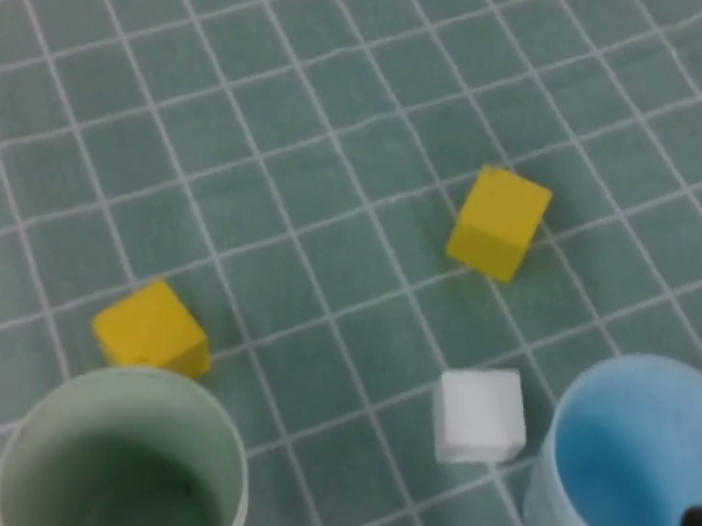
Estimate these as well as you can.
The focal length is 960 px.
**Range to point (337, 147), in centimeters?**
52.3 centimeters

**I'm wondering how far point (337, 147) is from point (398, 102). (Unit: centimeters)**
4.7 centimeters

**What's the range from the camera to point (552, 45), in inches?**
22.5 inches

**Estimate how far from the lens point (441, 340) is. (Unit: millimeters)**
468 millimeters

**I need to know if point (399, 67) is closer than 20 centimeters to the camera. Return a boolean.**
False

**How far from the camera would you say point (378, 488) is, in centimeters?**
42.5 centimeters

